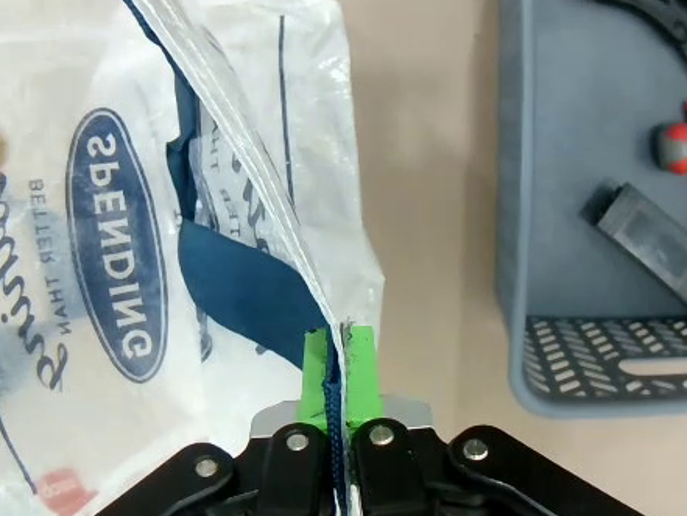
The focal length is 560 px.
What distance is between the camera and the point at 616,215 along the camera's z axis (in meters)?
0.318

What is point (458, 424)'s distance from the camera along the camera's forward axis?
380 mm

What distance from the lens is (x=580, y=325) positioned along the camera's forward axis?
1.114ft

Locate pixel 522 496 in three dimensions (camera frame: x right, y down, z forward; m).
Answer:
(0.030, 0.041, 0.087)

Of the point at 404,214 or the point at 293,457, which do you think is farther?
the point at 404,214

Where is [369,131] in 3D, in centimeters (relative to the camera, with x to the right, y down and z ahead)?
(1.7, -7.9, 35.0)

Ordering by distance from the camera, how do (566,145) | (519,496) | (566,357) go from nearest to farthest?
(519,496) → (566,357) → (566,145)

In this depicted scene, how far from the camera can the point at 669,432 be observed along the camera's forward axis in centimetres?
36.4

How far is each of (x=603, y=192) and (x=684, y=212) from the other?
0.064 m

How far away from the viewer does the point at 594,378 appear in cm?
26.4

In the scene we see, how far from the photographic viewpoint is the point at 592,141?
333mm

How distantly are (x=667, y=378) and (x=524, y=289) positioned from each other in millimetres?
108

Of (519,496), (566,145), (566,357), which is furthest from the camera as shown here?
(566,145)

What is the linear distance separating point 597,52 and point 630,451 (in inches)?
11.33

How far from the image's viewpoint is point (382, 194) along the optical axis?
356mm

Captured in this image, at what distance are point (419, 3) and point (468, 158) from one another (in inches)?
4.08

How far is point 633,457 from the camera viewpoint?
371 mm

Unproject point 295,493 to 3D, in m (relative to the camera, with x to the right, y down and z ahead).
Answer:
(-0.008, 0.039, 0.088)

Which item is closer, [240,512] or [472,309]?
[240,512]

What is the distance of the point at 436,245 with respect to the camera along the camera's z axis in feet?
1.174

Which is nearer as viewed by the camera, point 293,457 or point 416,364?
point 293,457

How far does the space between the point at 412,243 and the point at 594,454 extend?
211 mm

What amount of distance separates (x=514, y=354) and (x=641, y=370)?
98 mm
